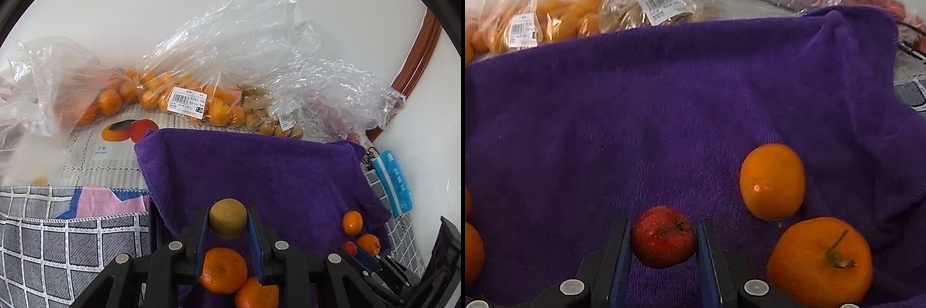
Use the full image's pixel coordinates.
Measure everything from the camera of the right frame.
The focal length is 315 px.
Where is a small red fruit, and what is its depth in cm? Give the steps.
Pixel: (663, 242)
Edge pixels: (649, 209), (674, 265)
Size in pixels = √((674 − 649)² + (265 − 209)²) = 61 px
Actual size ≈ 2.2 cm
Depth = focal length × actual size ÷ size in pixels = 315 × 2.2 ÷ 61 = 11.4 cm
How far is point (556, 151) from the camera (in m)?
0.200
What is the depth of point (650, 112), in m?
0.207
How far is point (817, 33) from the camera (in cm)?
19.7
